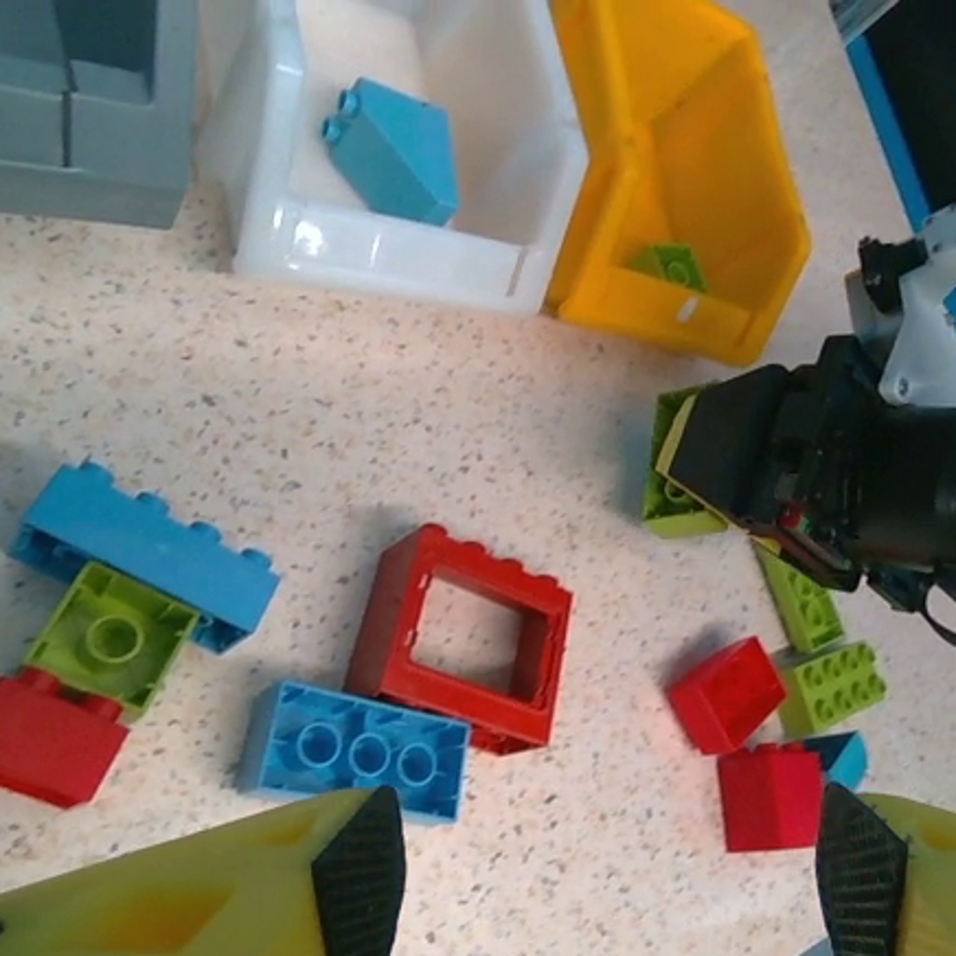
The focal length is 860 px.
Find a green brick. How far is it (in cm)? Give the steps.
Pixel: (110, 643)
Edges: (58, 611), (168, 666)
Apparent size = √((168 - 58)² + (666 - 611)²) = 123 px
Physical size ≈ 3.1 cm
Distance = focal length · physical size / apparent size = 860 · 3.1 / 123 = 21.7 cm
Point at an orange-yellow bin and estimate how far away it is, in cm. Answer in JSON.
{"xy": [667, 73], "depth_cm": 45.9}
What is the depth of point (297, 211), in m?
0.273
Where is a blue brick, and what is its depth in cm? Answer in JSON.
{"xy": [82, 522], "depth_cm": 21.9}
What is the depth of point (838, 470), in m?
0.282
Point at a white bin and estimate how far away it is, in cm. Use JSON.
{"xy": [481, 58], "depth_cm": 35.7}
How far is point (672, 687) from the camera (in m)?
0.369
